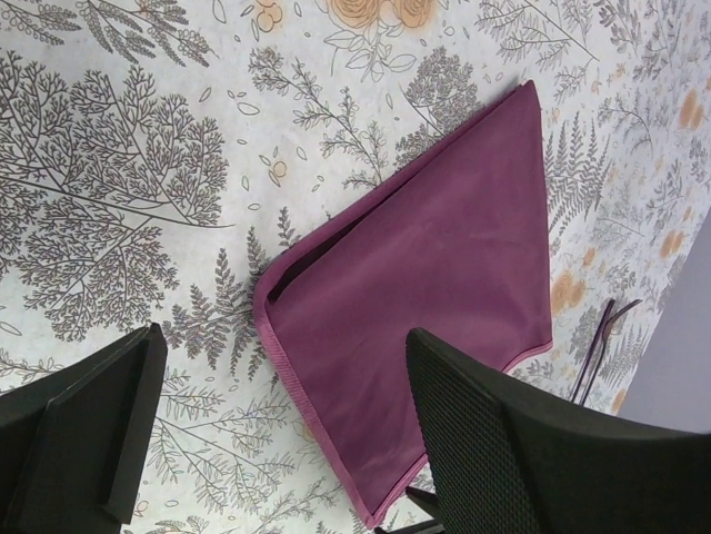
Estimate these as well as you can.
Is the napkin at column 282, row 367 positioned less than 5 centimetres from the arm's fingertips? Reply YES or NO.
NO
